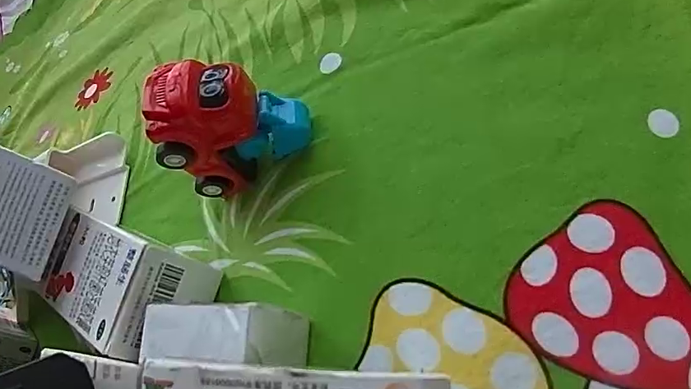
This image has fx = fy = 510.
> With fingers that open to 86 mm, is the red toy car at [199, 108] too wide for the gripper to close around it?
No
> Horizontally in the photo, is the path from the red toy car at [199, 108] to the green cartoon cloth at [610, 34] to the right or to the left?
Right
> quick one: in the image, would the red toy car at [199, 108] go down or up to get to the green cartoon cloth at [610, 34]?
Up
